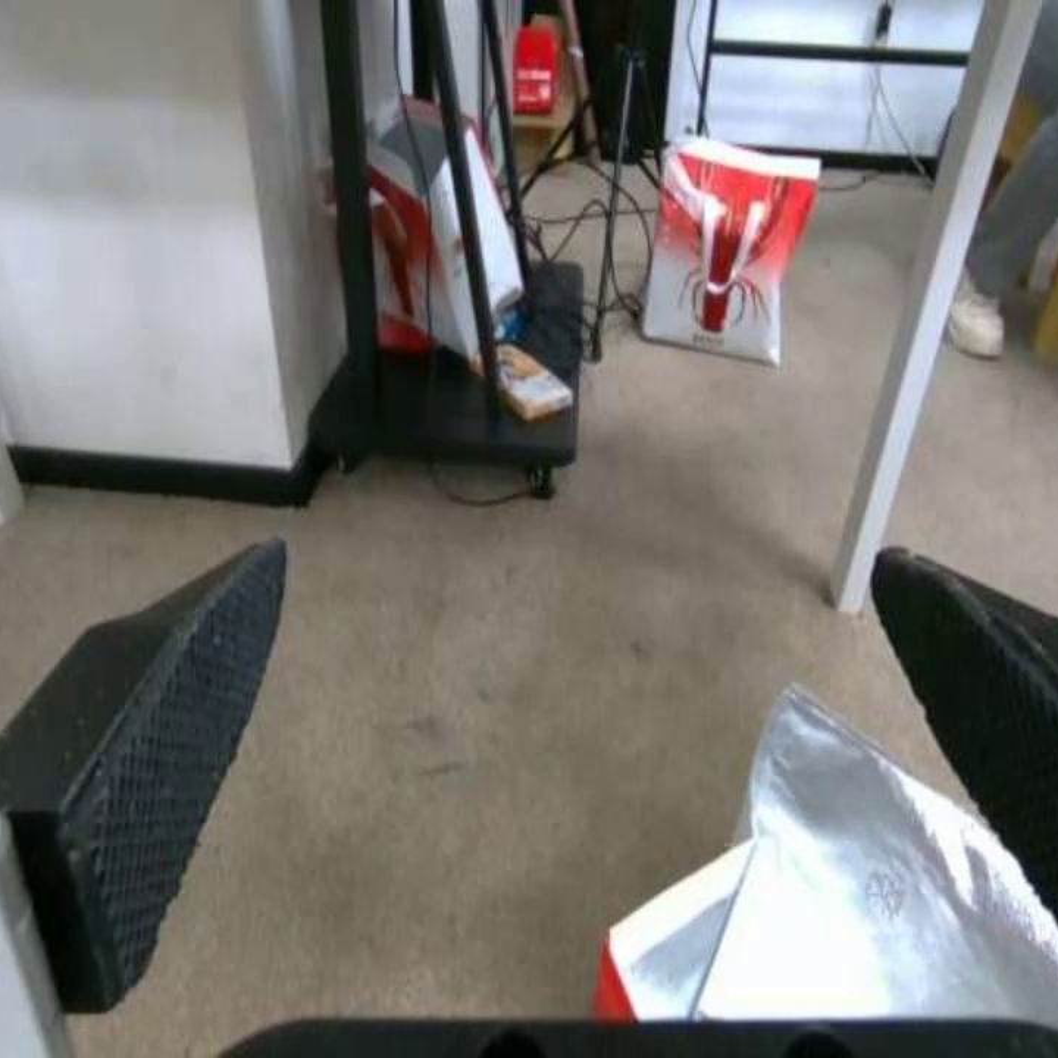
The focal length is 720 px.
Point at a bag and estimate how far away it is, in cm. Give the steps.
Location: (735, 203)
Endpoints: (656, 234), (787, 260)
Apparent size = √((787 - 656)² + (260 - 234)²) = 134 px
True size ≈ 25.9 cm
Depth = focal length · true size / apparent size = 720 · 25.9 / 134 = 139.2 cm
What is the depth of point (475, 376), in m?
1.23
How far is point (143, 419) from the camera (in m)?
1.06
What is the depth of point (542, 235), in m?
2.01
